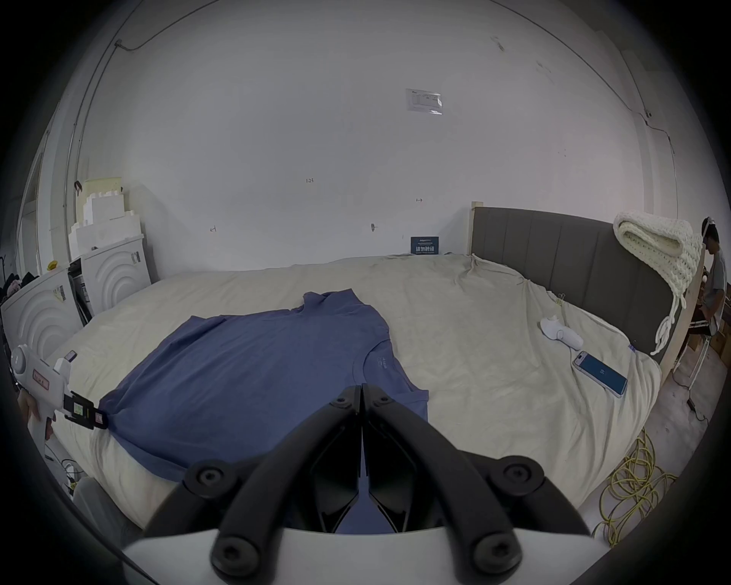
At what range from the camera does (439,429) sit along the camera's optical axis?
0.842 feet

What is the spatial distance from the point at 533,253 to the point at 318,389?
32.96 inches

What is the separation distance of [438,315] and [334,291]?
0.324 meters

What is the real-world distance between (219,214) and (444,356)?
1.357 meters

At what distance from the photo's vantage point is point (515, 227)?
0.741 meters

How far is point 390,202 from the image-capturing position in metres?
1.131

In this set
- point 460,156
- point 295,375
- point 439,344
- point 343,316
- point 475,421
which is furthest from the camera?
point 460,156

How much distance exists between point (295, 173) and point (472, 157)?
1048mm

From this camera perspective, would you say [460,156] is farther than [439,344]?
Yes

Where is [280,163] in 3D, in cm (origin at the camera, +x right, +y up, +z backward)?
(-46.6, 70.8, -99.3)

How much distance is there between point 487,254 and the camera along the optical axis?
973 mm

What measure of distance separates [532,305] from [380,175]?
964mm

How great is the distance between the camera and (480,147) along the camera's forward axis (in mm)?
1023

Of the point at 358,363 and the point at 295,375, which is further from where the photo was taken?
the point at 358,363

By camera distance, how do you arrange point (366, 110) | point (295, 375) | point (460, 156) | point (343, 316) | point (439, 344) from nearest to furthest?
point (295, 375), point (439, 344), point (343, 316), point (366, 110), point (460, 156)

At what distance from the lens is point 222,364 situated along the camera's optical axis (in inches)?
14.36

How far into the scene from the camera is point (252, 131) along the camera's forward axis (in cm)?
89.3

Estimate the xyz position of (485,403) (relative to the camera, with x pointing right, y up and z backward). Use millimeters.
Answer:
(192, -176, -285)

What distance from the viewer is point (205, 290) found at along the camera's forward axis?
795mm

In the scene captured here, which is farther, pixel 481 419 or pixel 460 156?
pixel 460 156

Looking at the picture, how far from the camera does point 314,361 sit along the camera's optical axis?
395 mm

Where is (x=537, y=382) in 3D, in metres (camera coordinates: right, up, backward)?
(0.316, -0.165, -0.295)

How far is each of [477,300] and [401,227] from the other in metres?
0.718
